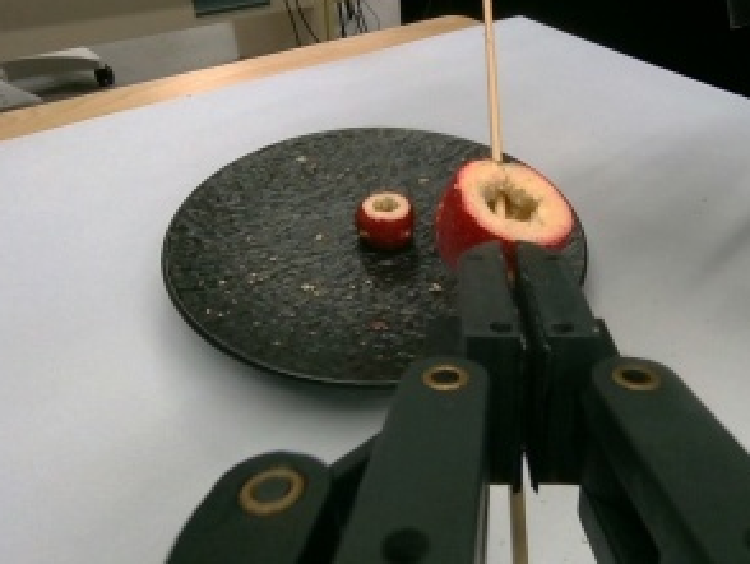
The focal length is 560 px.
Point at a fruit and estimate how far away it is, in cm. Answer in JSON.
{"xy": [381, 215], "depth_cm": 27.9}
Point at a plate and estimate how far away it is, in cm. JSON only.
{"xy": [315, 304], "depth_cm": 25.2}
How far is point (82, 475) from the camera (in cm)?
19.5
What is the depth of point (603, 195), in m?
0.36
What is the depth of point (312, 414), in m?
0.22
